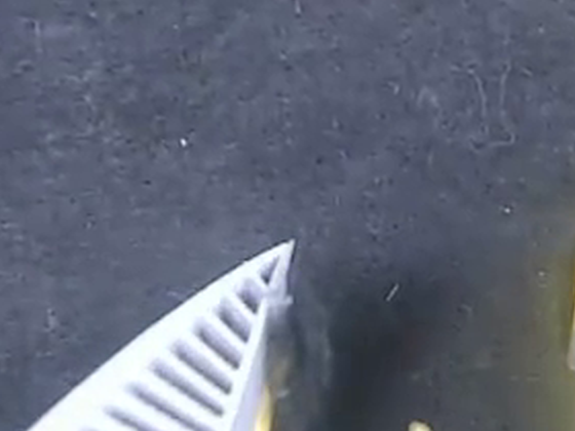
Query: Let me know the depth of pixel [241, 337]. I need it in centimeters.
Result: 11.3 centimeters
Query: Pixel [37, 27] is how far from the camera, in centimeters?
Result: 13.2 centimeters
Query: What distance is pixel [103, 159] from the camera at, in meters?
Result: 0.136 meters
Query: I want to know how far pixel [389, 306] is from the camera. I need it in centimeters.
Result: 14.2 centimeters
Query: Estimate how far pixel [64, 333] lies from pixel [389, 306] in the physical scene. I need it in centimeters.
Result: 4.7 centimeters
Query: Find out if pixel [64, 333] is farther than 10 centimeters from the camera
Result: yes
